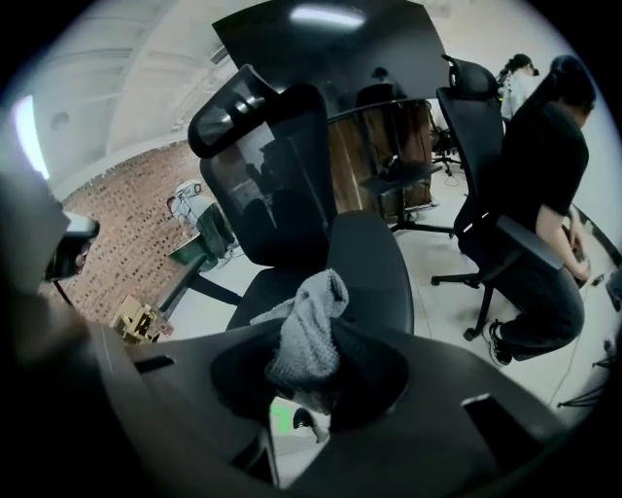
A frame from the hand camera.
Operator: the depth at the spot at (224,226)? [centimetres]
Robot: The spot at (224,226) sits about 228.3 centimetres away.
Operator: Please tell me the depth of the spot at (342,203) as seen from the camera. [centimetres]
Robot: Estimated at 124.5 centimetres.
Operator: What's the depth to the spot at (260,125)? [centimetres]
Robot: The camera is 33.8 centimetres from the spot at (260,125).
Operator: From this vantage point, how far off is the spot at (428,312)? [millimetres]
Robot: Around 674 millimetres.
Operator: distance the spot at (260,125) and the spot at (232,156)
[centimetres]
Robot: ~14.0 centimetres
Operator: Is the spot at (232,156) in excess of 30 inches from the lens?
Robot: no
